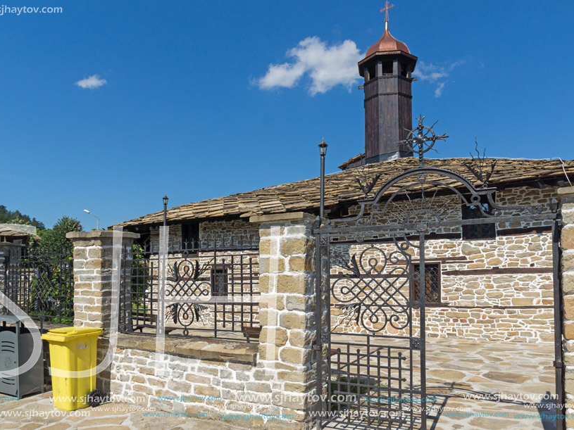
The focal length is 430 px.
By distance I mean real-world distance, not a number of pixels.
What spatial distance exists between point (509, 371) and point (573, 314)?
4.49 metres

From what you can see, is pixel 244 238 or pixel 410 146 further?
pixel 244 238

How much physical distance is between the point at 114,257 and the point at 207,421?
262 cm

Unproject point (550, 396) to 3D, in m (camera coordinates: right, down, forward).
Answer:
(3.48, 2.40, 5.79)

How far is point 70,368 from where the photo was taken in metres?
5.50

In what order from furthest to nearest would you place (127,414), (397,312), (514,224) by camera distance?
(514,224) → (127,414) → (397,312)

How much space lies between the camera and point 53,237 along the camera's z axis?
2058 centimetres

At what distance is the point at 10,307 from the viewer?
7.61m

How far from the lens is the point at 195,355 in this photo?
516cm

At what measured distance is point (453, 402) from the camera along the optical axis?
18.3 ft

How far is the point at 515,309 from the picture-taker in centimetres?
1018

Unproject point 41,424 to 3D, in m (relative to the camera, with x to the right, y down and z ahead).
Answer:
(-2.85, 2.43, 5.01)

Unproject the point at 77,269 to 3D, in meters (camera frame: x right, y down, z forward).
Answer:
(-2.99, 0.77, 6.15)

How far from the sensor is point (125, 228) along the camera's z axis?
583 inches

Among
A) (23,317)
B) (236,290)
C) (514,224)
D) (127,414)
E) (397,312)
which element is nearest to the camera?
(397,312)

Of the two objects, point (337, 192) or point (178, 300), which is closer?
point (178, 300)

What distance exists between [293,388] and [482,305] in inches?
297

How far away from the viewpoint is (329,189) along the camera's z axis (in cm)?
1203

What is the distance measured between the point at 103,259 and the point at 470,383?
222 inches

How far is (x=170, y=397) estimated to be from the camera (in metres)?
5.34

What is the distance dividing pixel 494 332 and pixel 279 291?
7828 mm

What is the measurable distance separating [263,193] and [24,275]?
8111 mm
